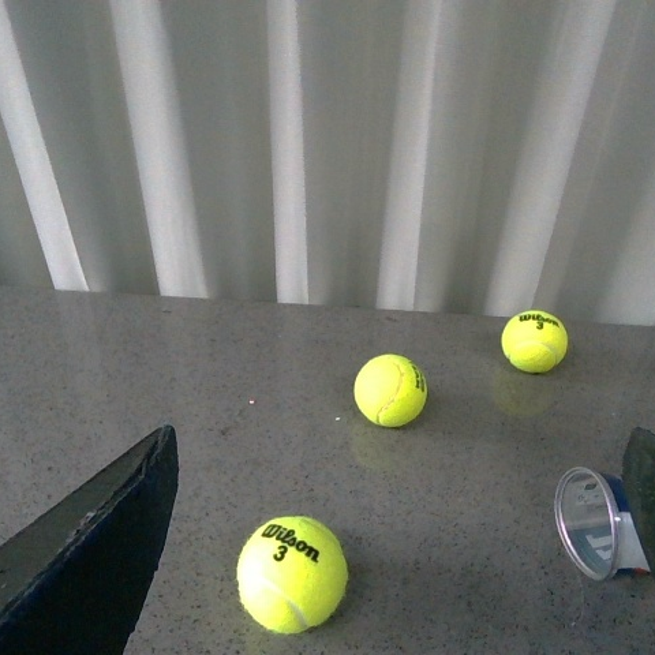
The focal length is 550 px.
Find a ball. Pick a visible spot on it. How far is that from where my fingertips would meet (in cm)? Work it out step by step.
Where the fingertips would meet: pixel (393, 450), depth: about 10.2 cm
Ball: pixel (289, 562), depth: about 31.6 cm
Forward = object depth - fingertip depth = 31.6 - 10.2 = 21.4 cm
Right of the fingertips: about -4.2 cm
Down from the fingertips: about 11.1 cm
Total distance = sqrt(forward^2 + right^2 + down^2) = sqrt(21.4^2 + (-4.2)^2 + 11.1^2) = 24.5 cm
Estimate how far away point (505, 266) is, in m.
0.683
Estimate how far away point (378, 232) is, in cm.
66.7
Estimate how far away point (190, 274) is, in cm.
69.9
